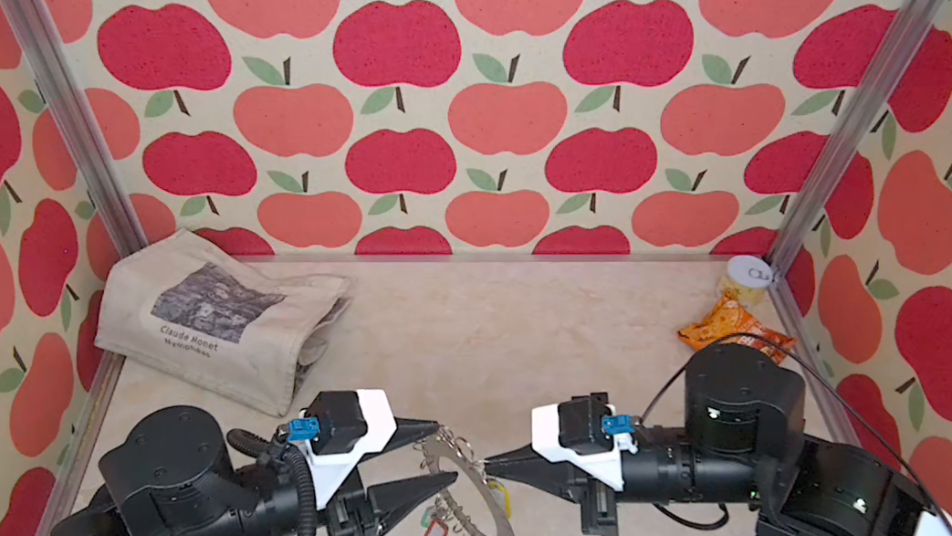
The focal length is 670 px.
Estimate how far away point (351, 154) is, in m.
1.114
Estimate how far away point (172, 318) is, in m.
1.056
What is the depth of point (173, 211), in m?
1.212
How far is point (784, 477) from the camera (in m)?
0.457
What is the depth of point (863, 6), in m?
0.923
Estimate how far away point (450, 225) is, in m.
1.238
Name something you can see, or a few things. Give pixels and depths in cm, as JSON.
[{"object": "small yellow white can", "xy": [747, 274], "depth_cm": 113.7}, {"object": "printed canvas tote bag", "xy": [187, 309], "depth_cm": 106.1}]
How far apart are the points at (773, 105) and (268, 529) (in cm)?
99.9
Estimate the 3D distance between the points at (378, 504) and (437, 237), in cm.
85.7
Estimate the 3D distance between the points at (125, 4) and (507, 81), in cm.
55.8
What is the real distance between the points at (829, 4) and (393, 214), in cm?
71.9
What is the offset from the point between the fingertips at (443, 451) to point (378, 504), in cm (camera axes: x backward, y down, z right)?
6.3, 2.4, -4.6
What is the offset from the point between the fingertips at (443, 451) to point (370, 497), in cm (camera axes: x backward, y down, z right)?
6.2, 1.9, -5.1
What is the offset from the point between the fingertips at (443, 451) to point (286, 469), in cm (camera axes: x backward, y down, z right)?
4.9, 0.3, -11.1
